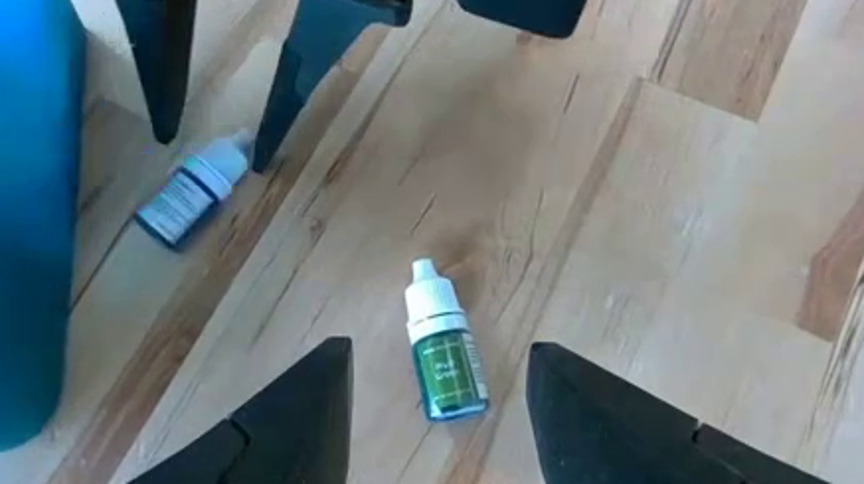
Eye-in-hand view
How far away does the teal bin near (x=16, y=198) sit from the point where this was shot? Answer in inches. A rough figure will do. around 7 in
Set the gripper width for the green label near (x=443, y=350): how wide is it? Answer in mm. around 18 mm
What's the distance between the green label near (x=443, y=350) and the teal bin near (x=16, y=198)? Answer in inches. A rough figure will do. around 5 in
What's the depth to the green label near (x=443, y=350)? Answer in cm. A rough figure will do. around 18 cm
